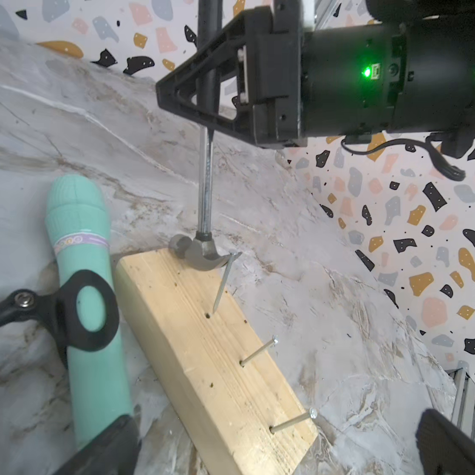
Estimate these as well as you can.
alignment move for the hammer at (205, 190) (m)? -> Correction is 0.05 metres left and 0.04 metres up.
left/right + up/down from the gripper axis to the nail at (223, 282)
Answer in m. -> Go 0.04 metres left and 0.03 metres down.
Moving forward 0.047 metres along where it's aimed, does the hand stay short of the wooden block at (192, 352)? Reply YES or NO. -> YES
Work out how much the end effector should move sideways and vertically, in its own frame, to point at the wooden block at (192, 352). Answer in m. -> You'd move 0.06 metres left and 0.07 metres down.
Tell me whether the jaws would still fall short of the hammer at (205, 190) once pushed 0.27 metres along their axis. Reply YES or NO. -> NO
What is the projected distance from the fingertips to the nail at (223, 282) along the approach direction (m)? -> About 0.14 metres, forward only.
